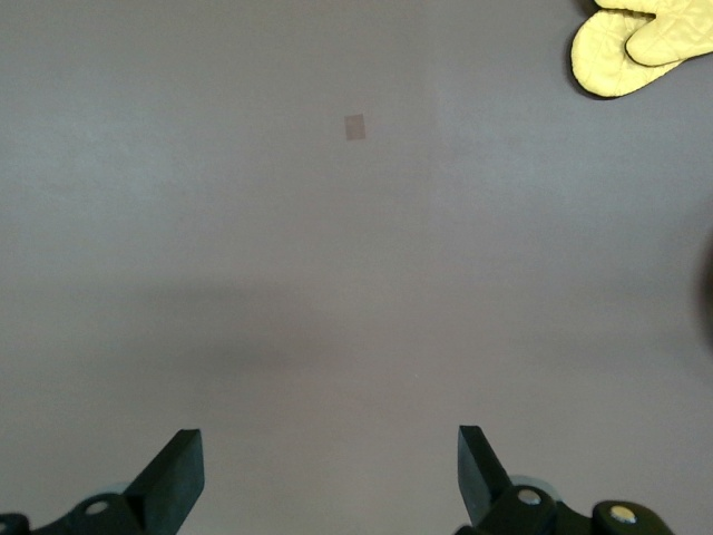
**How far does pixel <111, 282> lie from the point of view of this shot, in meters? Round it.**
Depth: 0.57 m.

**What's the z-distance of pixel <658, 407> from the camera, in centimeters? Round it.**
That's 57 cm.

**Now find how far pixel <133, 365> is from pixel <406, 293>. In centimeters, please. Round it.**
I'd say 39 cm.

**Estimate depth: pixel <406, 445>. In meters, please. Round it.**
Looks like 0.59 m.

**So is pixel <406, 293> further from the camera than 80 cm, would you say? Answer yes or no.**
No.

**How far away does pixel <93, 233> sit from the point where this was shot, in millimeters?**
The camera is 564 mm from pixel <93, 233>.

